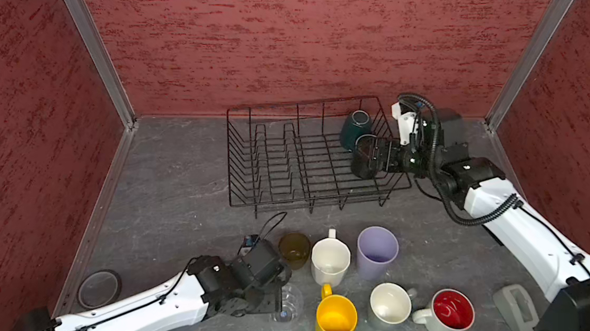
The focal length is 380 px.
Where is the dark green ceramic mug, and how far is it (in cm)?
(359, 123), 105.0 cm
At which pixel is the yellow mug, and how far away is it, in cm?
(336, 316), 83.3 cm
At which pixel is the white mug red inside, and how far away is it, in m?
(451, 313), 0.836 m
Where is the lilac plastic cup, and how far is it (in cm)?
(379, 246), 85.4 cm
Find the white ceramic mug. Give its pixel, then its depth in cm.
(330, 256), 87.7 cm
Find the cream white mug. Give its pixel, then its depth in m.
(388, 302), 0.827 m
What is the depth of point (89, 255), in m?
0.957
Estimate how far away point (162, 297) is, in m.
0.510
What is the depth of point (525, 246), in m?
0.509
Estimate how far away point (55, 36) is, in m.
0.902
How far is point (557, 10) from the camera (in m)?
0.971
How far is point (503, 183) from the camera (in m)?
0.571
